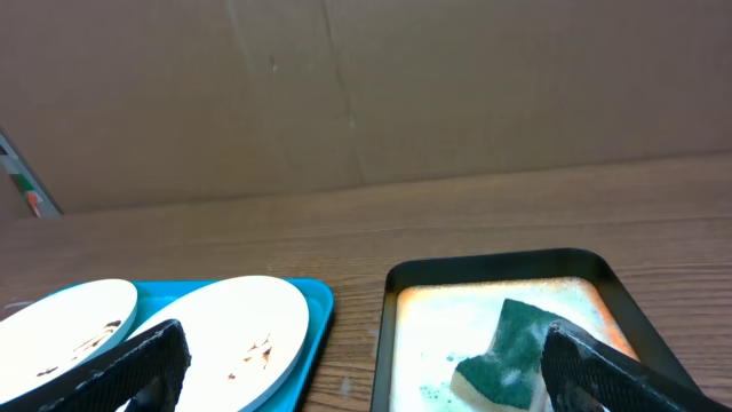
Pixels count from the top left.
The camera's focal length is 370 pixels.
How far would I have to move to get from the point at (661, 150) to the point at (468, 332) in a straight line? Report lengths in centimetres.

I get 45.9 cm.

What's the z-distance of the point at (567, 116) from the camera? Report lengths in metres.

Maybe 0.541 m.

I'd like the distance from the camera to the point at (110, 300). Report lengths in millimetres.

Its depth is about 448 mm.

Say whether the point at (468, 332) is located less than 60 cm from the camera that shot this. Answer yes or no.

Yes.

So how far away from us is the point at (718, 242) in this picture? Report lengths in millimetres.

Somewhere near 365 mm.

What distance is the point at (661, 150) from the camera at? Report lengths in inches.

Roughly 21.2 in from the viewpoint.

